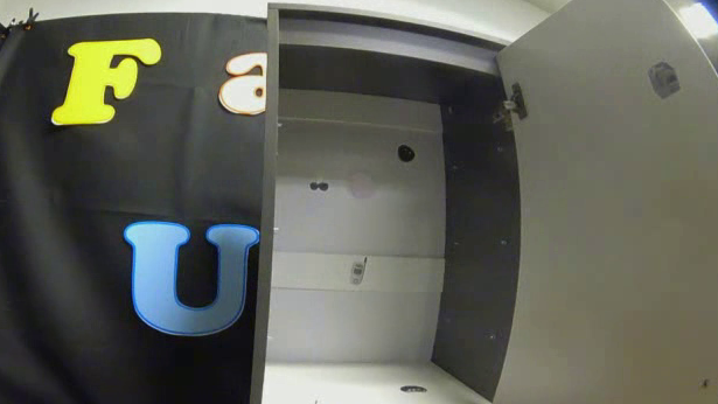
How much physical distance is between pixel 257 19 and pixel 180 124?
1.565 feet

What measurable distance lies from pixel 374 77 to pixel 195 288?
0.656 m

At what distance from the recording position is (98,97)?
782mm

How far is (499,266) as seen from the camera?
0.570m

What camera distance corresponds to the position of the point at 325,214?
0.728 meters

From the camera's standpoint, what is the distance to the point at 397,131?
797 mm

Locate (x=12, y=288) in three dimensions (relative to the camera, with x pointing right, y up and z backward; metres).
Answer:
(-0.843, -0.229, -0.603)

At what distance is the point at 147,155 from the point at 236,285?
42.8cm

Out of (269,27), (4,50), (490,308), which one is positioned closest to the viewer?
(269,27)

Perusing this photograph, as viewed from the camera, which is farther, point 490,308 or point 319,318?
point 319,318

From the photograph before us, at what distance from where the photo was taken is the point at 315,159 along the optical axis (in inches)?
29.14

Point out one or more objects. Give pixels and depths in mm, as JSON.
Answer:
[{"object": "grey cabinet", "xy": [265, 291], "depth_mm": 399}]

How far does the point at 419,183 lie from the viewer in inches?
31.17

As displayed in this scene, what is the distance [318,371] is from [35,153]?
36.01 inches

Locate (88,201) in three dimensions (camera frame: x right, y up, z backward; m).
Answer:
(-0.639, 0.020, -0.725)

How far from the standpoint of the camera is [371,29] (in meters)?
0.533

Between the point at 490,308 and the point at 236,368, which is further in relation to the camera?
the point at 236,368

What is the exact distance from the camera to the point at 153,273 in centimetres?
75.8
